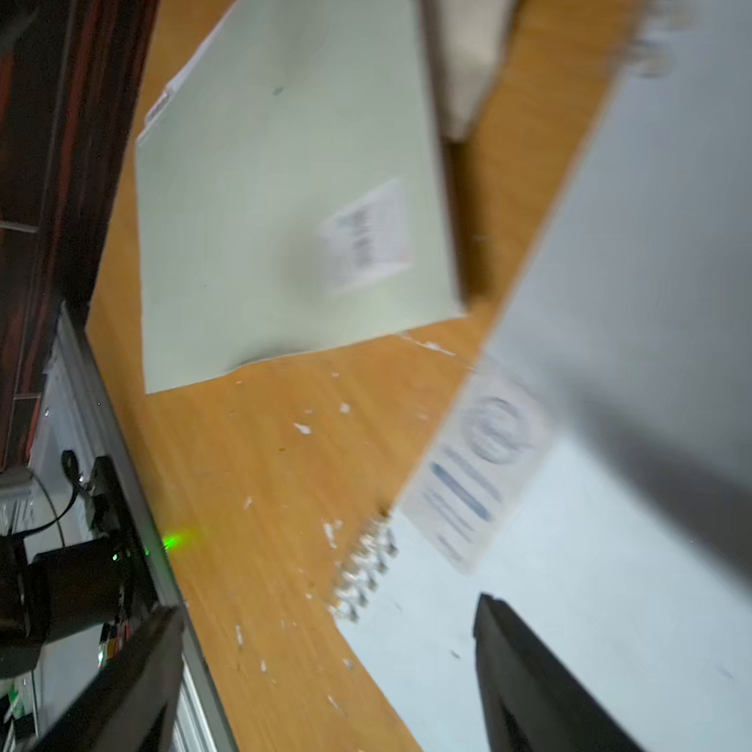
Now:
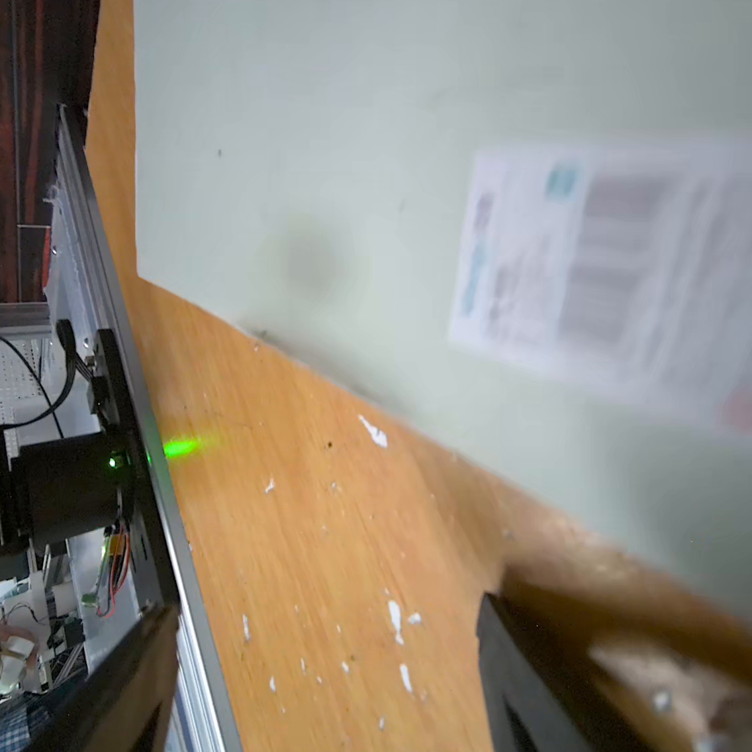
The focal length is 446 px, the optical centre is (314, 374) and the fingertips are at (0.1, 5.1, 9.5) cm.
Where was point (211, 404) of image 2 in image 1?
[201, 470]
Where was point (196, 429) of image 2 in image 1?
[189, 498]
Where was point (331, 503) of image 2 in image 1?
[287, 486]
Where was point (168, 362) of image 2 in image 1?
[165, 459]
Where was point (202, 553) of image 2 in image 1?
[198, 601]
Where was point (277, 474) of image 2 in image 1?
[251, 491]
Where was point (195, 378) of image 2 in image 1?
[188, 459]
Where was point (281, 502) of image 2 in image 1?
[256, 508]
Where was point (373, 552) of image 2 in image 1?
[313, 501]
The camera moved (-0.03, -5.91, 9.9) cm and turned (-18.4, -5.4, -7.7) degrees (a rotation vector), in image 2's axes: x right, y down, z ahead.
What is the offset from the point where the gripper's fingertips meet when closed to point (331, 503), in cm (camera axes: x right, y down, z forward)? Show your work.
In image 1: (287, 486)
Lens distortion: small
Corrected for the turn = (287, 486) rotated by (18.4, 5.4, 7.7) degrees = (325, 339)
Shift in y = 339 - 503 = -164 px
Pixels from centre = 339 - 374 = -35 px
Depth = (focal length · move down - pixels from centre · move ahead) / shift = (446 · (-5.91) - (-35) · 9.9) / (-164) = (-2635.86 - (-346.5)) / (-164) = -2289.36 / (-164) = 14.0 cm
Right of the camera ≈ 0.5 cm
Down from the camera ≈ 3.8 cm
From the fingertips = (right, down, depth) - fingertips = (0.5, 3.8, 14.0) - (0.1, 5.1, 9.5) = (0.4, -1.3, 4.5) cm
Between the fingers? no
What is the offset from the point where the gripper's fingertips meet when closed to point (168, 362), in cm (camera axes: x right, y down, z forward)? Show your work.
In image 1: (165, 459)
Lens distortion: small, but non-square pixels can throw off triangulation
Depth ≈ 24.7 cm
Right of the camera = (x - centre x) · depth / focal length = (168 - 314) · 24.7 / 446 = -8.1 cm
Down from the camera = (y - centre y) · depth / focal length = (362 - 374) · 24.7 / 446 = -0.7 cm
From the fingertips = (right, down, depth) - fingertips = (-8.1, -0.7, 24.7) - (0.1, 5.1, 9.5) = (-8.2, -5.8, 15.2) cm
Between the fingers? no
